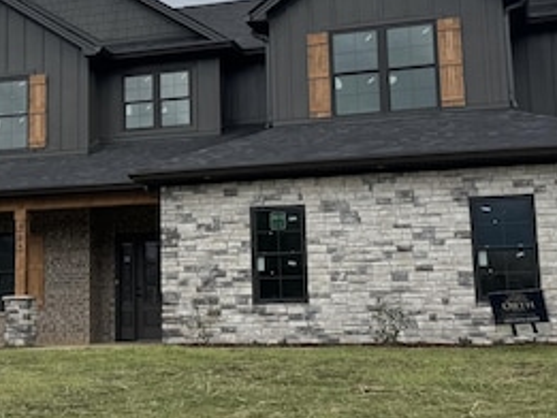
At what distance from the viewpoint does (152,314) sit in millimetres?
18456

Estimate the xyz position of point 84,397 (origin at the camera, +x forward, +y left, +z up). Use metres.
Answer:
(9.41, 1.98, -1.93)

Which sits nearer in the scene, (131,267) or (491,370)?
(491,370)

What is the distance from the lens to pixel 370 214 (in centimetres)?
1499

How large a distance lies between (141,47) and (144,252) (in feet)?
14.2

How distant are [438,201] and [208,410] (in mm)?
7282

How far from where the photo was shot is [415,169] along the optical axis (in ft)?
48.9

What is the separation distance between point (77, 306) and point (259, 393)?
935 centimetres

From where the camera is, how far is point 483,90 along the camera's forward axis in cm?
1706

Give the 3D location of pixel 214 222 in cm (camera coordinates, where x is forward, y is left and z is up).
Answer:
(1556, 108, -23)

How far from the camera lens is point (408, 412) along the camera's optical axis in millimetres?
8388

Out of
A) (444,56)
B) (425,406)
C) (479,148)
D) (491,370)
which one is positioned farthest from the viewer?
(444,56)

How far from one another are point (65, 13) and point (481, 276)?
36.0 ft

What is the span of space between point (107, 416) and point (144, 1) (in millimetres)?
13219

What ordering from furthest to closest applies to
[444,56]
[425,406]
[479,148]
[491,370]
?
[444,56], [479,148], [491,370], [425,406]

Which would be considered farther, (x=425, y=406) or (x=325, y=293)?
(x=325, y=293)

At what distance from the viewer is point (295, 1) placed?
17.7m

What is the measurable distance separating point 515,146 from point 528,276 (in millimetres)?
1966

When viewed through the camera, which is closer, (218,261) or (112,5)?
(218,261)

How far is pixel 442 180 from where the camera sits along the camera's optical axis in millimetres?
14867

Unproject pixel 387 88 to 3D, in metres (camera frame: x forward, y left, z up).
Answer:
(17.45, -1.98, 2.24)

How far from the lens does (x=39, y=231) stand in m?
18.4

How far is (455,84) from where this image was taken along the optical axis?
675 inches
